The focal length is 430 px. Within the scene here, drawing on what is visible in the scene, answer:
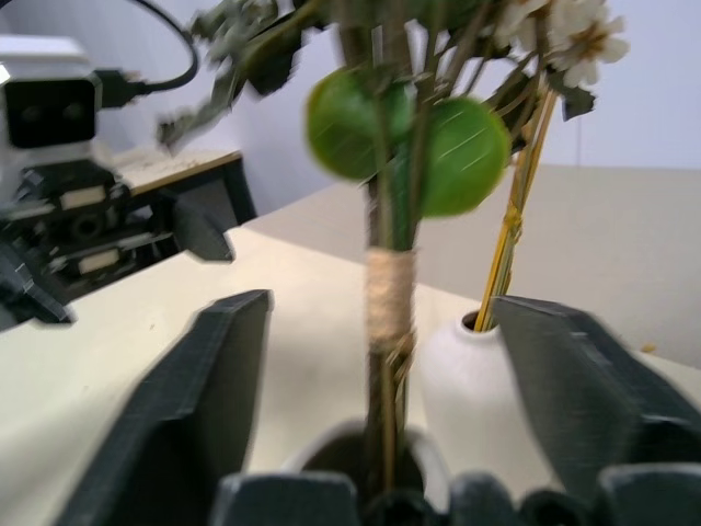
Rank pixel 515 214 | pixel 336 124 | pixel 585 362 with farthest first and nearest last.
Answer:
pixel 515 214 > pixel 336 124 > pixel 585 362

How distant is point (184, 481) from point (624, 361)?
7.0 cm

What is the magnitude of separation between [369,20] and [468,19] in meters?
0.026

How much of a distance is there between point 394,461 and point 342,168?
68mm

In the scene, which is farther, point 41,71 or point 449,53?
point 41,71

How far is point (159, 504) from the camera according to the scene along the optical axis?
0.198ft

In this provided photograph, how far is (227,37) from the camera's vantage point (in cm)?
11.3

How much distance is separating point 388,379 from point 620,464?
0.152 ft

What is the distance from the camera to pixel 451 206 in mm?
96

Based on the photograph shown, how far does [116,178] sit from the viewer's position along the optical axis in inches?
8.85

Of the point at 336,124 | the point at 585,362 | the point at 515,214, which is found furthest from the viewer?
the point at 515,214

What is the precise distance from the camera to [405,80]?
0.086 meters

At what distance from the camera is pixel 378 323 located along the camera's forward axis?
9.9 centimetres

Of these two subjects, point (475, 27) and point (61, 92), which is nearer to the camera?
point (475, 27)

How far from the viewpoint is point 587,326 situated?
75 millimetres

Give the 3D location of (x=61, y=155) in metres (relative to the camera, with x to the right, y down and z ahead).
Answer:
(-0.145, -0.054, 0.220)

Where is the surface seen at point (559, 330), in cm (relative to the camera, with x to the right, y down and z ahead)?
(3.8, 1.2, 7.7)

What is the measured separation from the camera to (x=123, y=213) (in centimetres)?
23.1

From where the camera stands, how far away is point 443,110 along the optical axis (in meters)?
0.092

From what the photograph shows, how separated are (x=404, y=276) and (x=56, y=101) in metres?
0.198

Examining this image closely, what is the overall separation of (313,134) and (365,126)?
0.012 meters

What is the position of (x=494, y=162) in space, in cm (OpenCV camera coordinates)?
(3.2, -2.1, 9.3)
